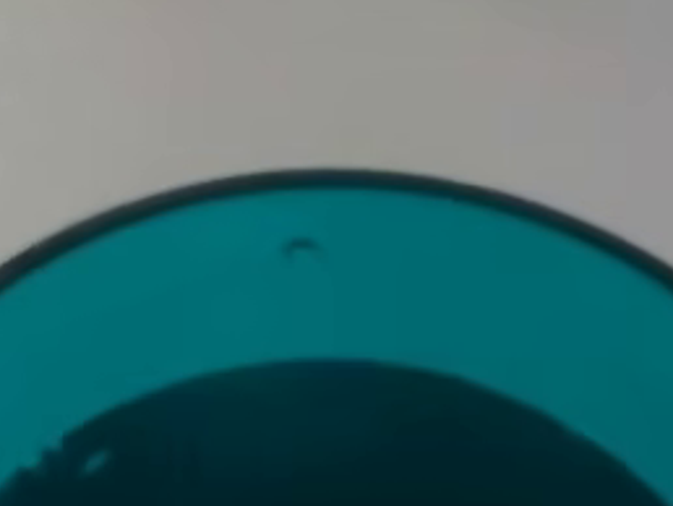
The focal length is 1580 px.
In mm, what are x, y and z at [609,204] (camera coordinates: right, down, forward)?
(40, -7, 233)

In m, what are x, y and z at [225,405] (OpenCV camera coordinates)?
(-0.009, 0.012, 0.126)

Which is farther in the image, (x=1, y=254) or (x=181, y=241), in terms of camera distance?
(x=1, y=254)

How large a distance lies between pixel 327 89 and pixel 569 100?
0.120 feet

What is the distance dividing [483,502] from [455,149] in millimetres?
110

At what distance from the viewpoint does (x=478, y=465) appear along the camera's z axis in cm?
13.0

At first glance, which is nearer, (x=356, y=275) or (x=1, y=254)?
(x=356, y=275)

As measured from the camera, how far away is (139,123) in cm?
23.7

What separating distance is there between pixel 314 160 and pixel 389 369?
114mm

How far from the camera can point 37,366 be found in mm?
112

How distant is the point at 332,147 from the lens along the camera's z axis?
236 millimetres

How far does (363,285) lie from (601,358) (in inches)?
0.71

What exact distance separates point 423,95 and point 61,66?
5.5 cm

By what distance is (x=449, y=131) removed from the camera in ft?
0.785

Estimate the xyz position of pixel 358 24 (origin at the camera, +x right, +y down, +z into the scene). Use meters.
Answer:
(0.003, -0.035, 0.250)

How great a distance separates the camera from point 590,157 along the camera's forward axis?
0.238 metres

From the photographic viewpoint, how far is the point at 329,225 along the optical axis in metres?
0.112

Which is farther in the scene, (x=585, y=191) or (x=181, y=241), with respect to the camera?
(x=585, y=191)

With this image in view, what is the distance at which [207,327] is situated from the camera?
11.8 centimetres

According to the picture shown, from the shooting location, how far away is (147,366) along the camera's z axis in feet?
0.390
